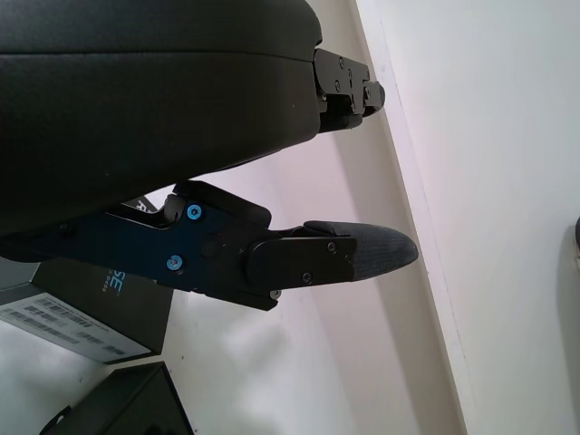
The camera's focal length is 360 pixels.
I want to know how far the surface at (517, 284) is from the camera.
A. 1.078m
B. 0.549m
B
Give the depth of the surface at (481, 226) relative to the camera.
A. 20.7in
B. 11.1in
A
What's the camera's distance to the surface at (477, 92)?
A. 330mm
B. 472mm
B
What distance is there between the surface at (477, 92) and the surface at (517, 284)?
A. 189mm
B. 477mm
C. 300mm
C
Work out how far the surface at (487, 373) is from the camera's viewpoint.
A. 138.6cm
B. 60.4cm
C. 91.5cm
B
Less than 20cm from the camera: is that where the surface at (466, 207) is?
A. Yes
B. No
B
